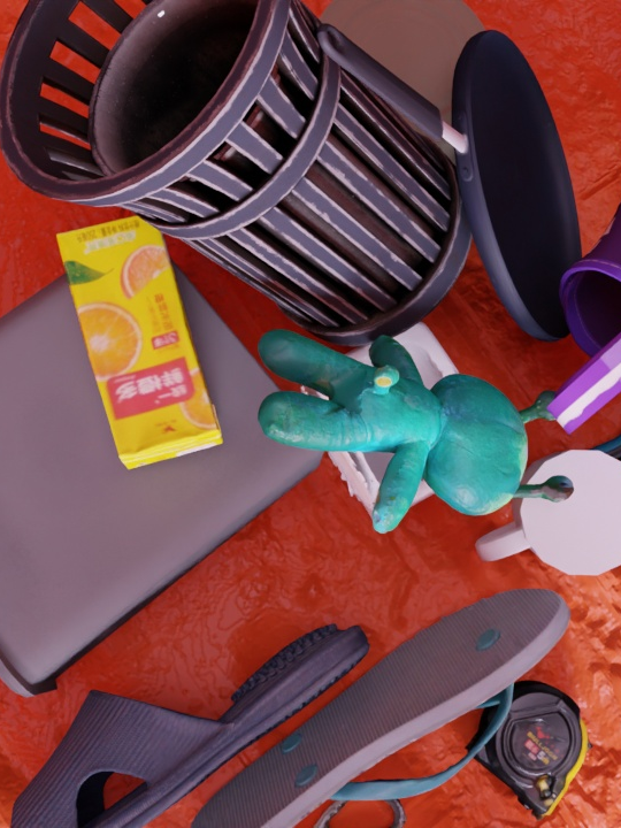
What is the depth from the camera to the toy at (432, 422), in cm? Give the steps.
Edge pixels: (263, 402), (551, 418)
Real size parallel to the image plane ~ 15.9 cm
Size in pixels = sqrt((551 - 263)**2 + (418 - 402)**2) = 288 px
Focal length ~ 1060 px
Depth = focal length * real size / size in pixels = 1060 * 15.9 / 288 = 58.5 cm
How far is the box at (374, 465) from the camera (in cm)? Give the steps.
Edge pixels: (361, 346), (424, 500)
Real size parallel to the image plane ~ 10.3 cm
Size in pixels = sqrt((424 - 361)**2 + (500 - 346)**2) = 166 px
Depth = focal length * real size / size in pixels = 1060 * 10.3 / 166 = 65.8 cm
